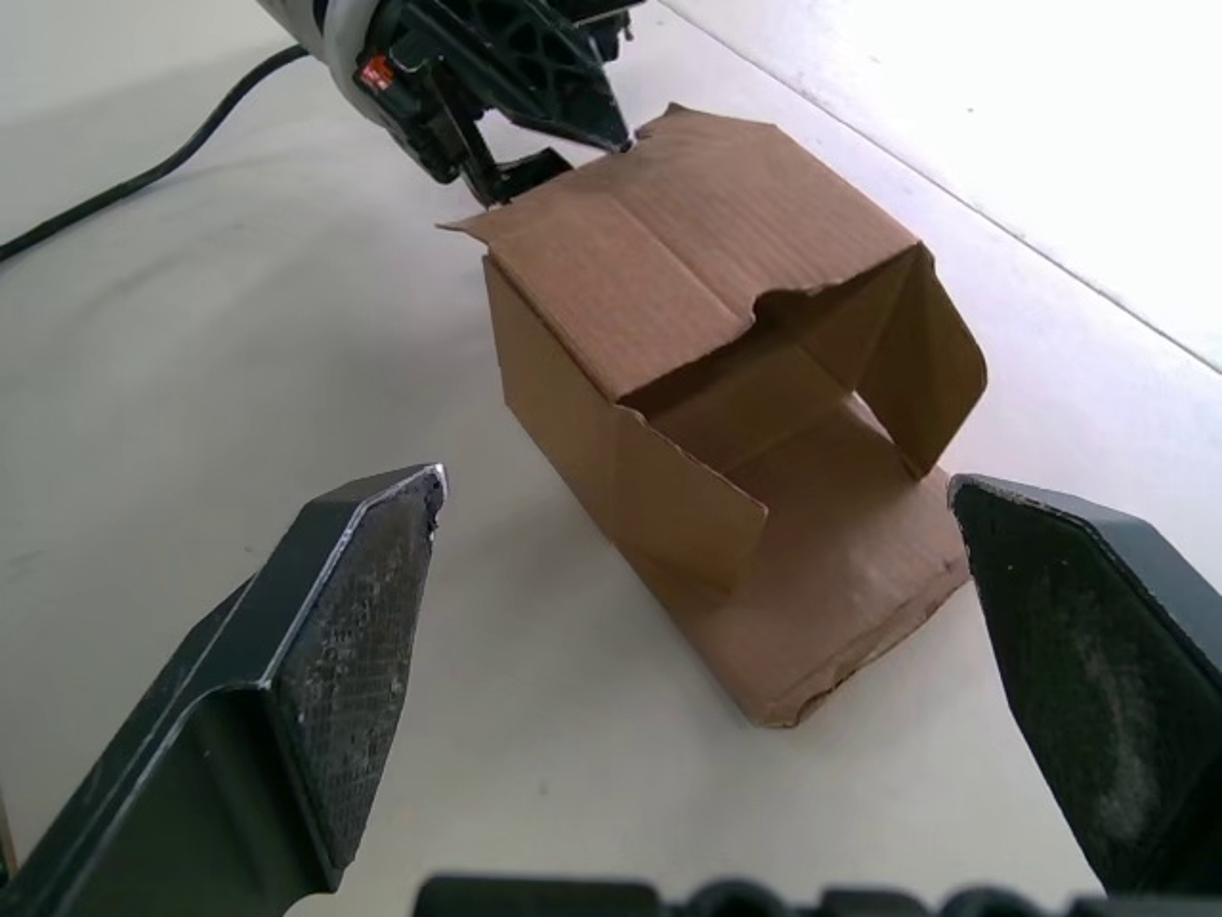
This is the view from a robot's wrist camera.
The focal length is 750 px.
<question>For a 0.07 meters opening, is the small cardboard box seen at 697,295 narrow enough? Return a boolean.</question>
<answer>False</answer>
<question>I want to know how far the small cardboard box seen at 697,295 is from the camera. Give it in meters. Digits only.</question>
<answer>0.181</answer>
